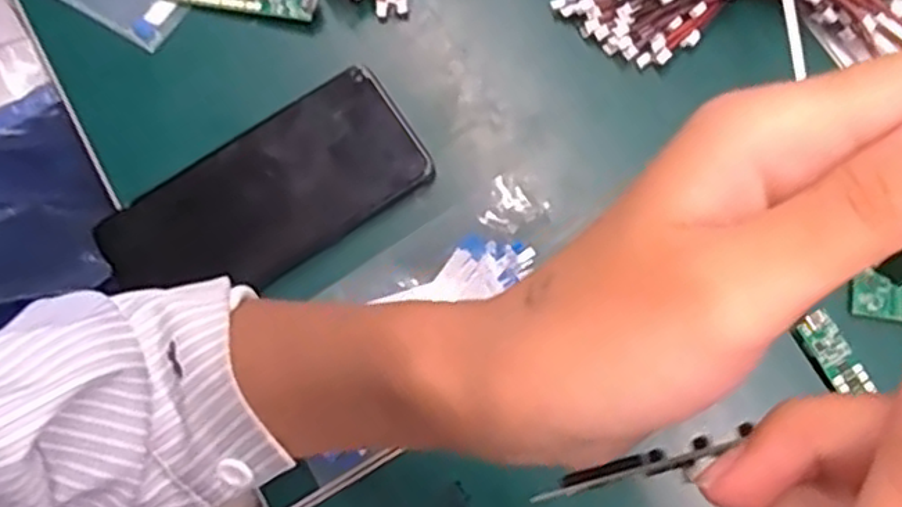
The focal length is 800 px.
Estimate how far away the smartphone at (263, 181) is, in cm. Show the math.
Edge pixels: (104, 288), (395, 107)
Physical span across the line of sight ~ 16.8 cm
Apparent span = sqrt((395 - 104)**2 + (288 - 107)**2) = 343 px
Distance from the camera = focal length * physical span / apparent span = 800 * 16.8 / 343 = 39.2 cm
